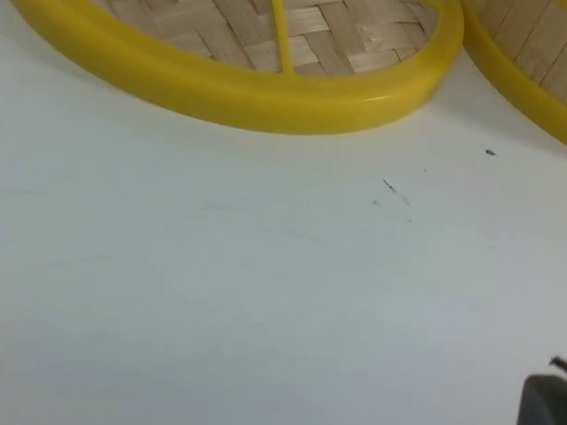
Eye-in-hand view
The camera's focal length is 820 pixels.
Query: Could you figure out which of the spot at pixel (x=363, y=243) and the spot at pixel (x=307, y=37) is farther away?
Result: The spot at pixel (x=307, y=37).
Query: Could you figure out which of the spot at pixel (x=393, y=46) and the spot at pixel (x=49, y=248) is farther away?
Result: The spot at pixel (x=393, y=46).
Query: What is the true 3D distance from the spot at pixel (x=49, y=248) to the spot at pixel (x=363, y=243)? Report lengths in centimeters.
Result: About 11.1 cm.
Query: Looking at this photo, what's the depth of the spot at pixel (x=284, y=49)? Report lengths in centimeters.
Result: About 34.0 cm.
